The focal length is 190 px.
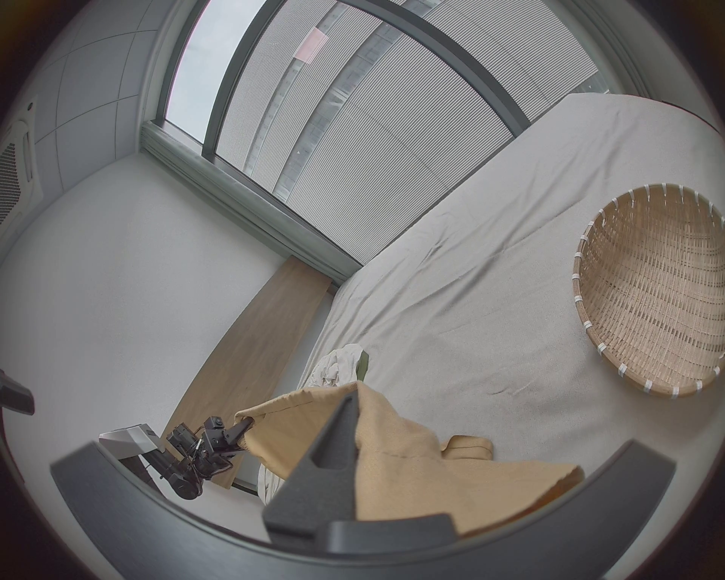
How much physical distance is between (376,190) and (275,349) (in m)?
1.13

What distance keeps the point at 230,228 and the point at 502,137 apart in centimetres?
192.3

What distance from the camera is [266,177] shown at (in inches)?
48.82

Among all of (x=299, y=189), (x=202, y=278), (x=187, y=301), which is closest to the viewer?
(x=187, y=301)

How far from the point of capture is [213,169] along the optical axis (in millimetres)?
1080

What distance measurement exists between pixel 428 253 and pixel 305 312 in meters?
0.91

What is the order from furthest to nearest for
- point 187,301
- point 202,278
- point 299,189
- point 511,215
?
point 299,189 > point 202,278 > point 187,301 > point 511,215

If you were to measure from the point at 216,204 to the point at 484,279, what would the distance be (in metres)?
1.82

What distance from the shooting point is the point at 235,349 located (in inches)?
36.56

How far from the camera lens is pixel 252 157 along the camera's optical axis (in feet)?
3.77

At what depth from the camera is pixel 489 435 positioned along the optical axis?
0.677 ft

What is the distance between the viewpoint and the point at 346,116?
874 mm

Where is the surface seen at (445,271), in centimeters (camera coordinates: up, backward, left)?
(5.7, -55.2, -24.5)

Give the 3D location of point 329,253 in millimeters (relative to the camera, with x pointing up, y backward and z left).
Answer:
(267, -1404, 239)

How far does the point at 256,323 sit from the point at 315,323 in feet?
1.36

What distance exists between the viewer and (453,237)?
2.050ft

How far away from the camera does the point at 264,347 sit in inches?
40.45

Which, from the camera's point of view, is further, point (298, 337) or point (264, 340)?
point (298, 337)

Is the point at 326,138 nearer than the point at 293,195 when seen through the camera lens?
Yes

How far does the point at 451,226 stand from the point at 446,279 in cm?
28.5

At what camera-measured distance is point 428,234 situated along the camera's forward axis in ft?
2.71

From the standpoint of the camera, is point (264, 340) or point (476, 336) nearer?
point (476, 336)

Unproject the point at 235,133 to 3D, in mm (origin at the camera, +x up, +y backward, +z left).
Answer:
(1157, -1036, 932)
